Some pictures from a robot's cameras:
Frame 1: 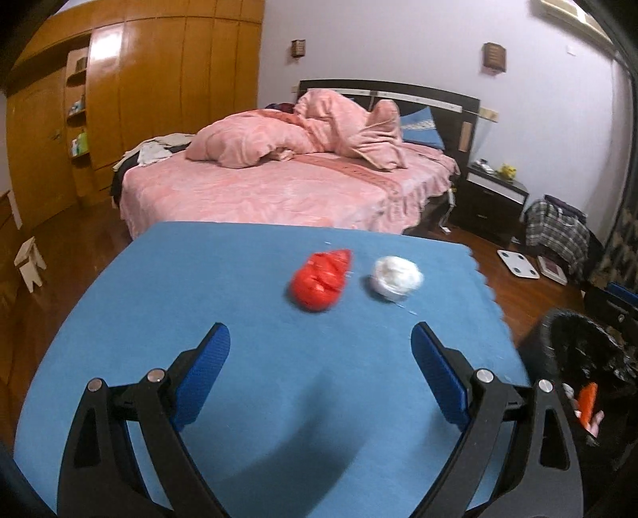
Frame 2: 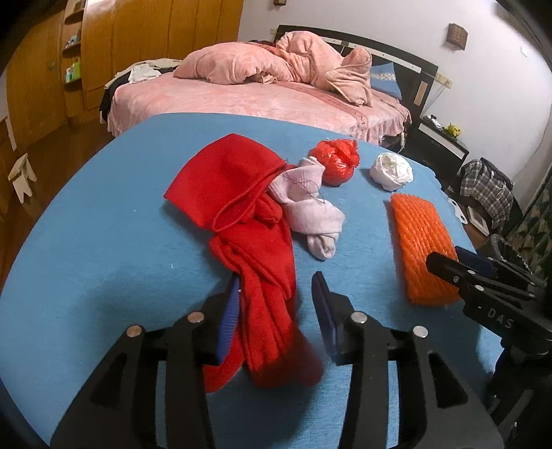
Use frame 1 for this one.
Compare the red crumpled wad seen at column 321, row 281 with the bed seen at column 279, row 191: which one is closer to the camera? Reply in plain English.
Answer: The nearer one is the red crumpled wad.
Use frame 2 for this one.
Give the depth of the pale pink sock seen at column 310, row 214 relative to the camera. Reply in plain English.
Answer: It's 0.15 m away.
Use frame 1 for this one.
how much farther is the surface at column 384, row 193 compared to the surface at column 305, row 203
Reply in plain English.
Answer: It's 0.18 m farther away.
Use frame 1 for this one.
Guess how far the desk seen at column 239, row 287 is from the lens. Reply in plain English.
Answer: Depth: 0.27 m.
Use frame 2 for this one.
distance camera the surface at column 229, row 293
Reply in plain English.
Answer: Looks like 0.10 m.
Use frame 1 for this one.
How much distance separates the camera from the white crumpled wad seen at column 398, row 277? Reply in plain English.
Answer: Maybe 0.25 m.
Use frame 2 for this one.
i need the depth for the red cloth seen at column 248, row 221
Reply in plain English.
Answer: 0.14 m.
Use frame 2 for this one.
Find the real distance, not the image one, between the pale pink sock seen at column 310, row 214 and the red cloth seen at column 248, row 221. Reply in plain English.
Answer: 0.05 m or so.
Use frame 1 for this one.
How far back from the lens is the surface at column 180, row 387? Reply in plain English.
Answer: Close to 0.06 m.
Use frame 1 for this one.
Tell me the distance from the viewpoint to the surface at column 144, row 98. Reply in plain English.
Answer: Close to 1.68 m.
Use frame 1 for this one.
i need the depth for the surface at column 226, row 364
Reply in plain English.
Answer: It's roughly 0.19 m from the lens.
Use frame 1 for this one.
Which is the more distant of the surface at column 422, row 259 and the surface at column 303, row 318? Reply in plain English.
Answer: The surface at column 422, row 259 is deeper.
